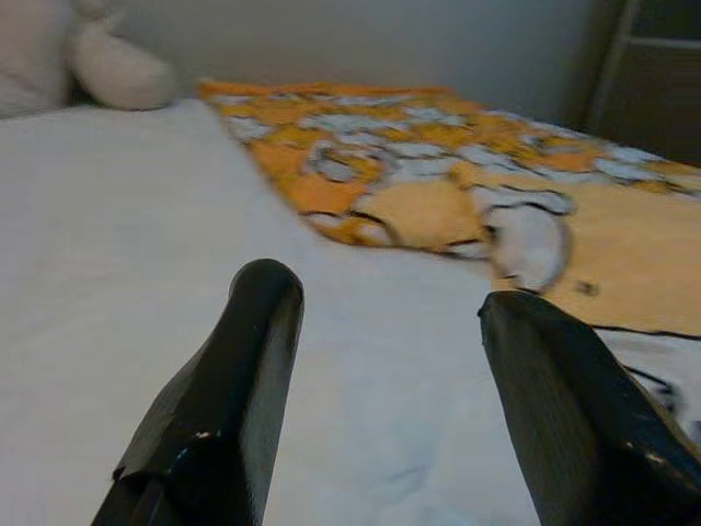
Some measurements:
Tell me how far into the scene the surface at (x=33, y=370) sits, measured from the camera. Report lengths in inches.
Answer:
12.2 inches
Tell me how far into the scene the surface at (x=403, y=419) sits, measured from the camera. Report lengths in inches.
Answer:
12.1 inches
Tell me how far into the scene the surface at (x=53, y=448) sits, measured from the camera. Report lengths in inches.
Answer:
10.2 inches
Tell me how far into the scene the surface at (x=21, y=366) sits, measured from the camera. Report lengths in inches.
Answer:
12.3 inches
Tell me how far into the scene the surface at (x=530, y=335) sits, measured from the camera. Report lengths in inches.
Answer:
3.2 inches
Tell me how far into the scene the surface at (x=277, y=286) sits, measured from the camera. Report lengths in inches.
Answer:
3.6 inches
